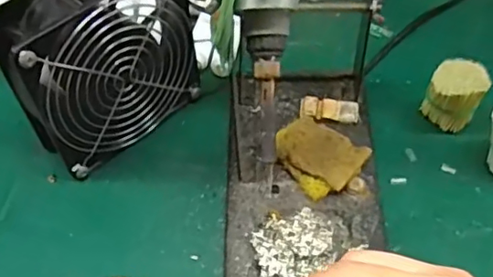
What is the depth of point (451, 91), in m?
0.38
